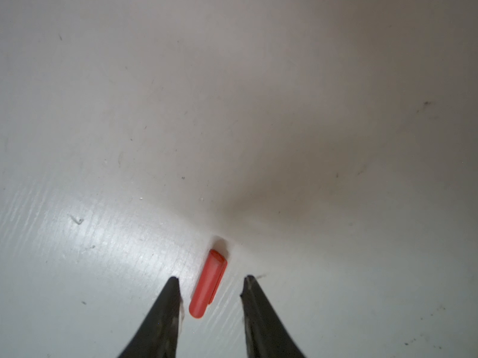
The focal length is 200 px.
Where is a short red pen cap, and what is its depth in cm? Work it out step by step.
Position in the image: (206, 287)
Opposite edges: (195, 318), (220, 253)
Size in pixels = sqrt((220 - 195)^2 + (318 - 253)^2) = 70 px
True size ≈ 4.3 cm
Depth = focal length * true size / size in pixels = 200 * 4.3 / 70 = 12.3 cm
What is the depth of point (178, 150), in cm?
12.1
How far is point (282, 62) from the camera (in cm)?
11.8
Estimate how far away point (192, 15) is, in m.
0.111
